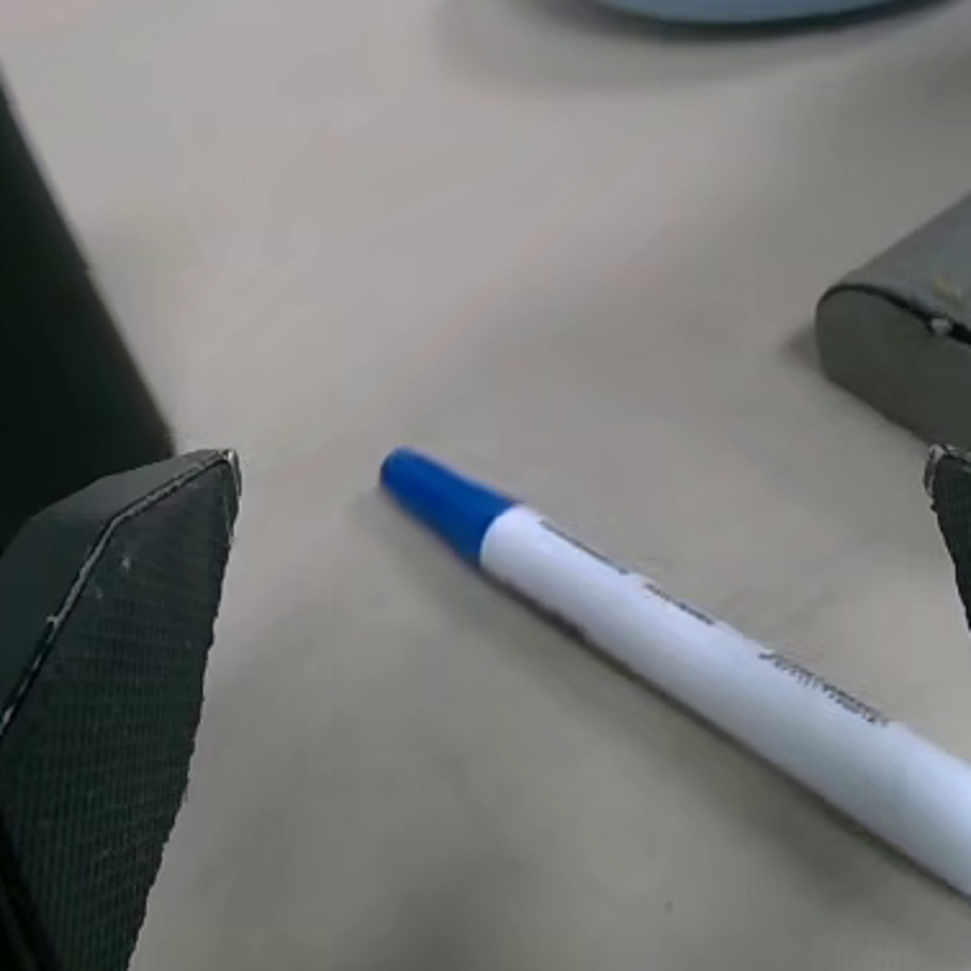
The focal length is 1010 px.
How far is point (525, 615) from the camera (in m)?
0.16
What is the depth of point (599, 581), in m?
0.14
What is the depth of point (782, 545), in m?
0.15
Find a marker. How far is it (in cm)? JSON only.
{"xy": [926, 802], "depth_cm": 11.1}
